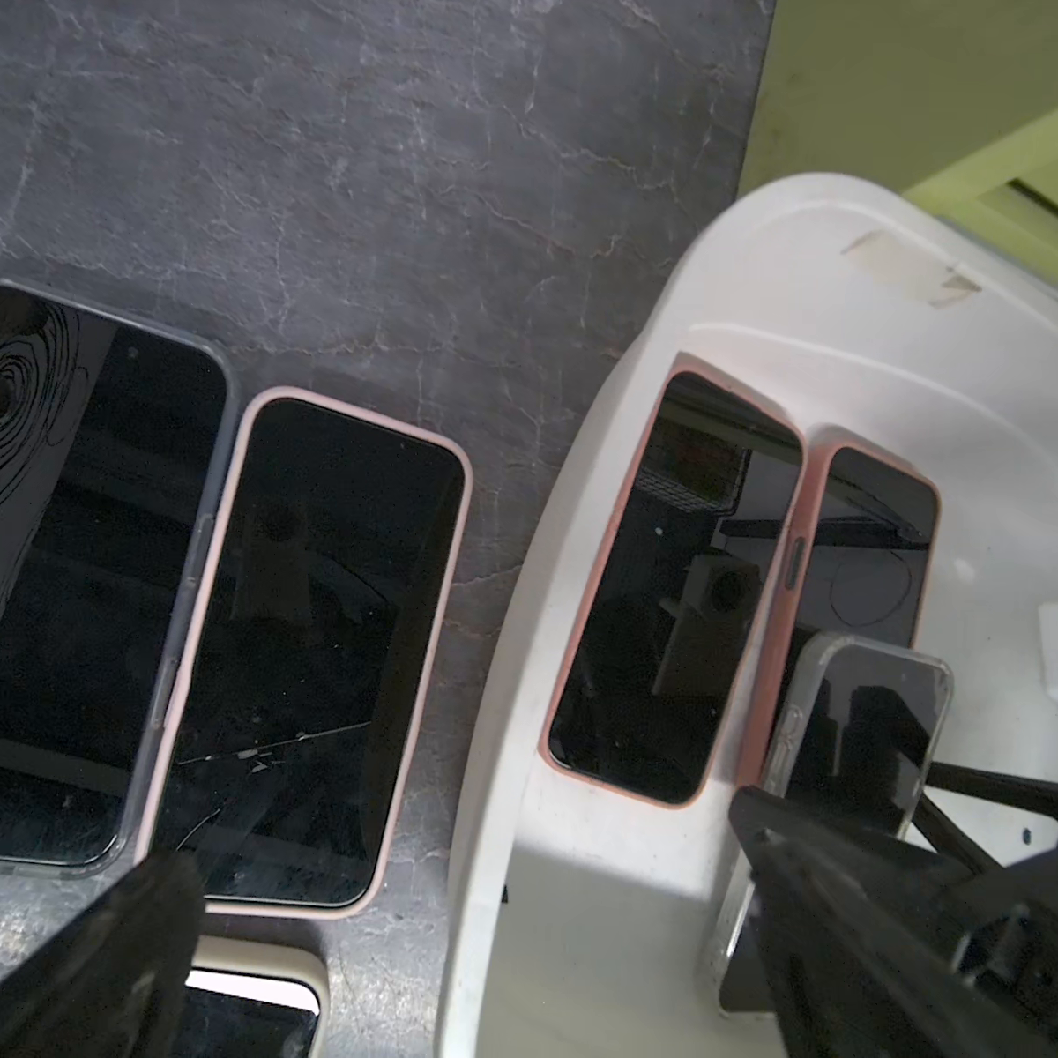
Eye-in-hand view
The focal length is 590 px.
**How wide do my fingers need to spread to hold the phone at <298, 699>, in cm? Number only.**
7.5

